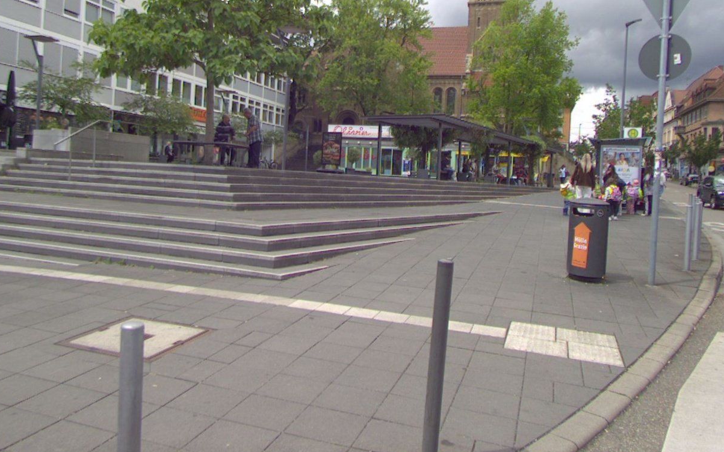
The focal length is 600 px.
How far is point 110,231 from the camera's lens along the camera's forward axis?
8797 millimetres

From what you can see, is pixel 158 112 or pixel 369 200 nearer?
pixel 369 200

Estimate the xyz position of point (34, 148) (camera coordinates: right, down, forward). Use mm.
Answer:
(-7996, -1782, 13790)

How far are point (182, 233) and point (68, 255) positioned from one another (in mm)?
1650

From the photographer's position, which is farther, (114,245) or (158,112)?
(158,112)

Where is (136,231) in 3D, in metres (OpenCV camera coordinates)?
(-3.37, 0.09, 8.67)

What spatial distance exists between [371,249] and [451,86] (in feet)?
237

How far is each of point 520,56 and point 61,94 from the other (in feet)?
133

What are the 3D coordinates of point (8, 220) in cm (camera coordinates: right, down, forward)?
(-587, -6, 941)

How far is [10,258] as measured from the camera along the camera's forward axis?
804 cm

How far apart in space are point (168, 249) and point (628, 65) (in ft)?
86.1

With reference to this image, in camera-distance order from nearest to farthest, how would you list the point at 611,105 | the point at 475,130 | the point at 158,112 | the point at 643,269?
the point at 643,269 < the point at 475,130 < the point at 611,105 < the point at 158,112

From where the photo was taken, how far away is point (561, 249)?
34.8 ft

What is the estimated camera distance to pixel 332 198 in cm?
1384

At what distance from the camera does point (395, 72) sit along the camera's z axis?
6173 cm

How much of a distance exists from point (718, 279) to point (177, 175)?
9384 millimetres

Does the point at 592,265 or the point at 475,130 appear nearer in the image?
the point at 592,265

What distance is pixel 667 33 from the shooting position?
7.95 meters

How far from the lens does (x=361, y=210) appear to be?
12484 millimetres

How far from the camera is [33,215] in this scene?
923 centimetres

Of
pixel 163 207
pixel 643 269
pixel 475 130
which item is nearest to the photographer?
pixel 643 269

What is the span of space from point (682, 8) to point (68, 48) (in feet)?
107

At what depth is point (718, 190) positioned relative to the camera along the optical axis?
30.4 metres
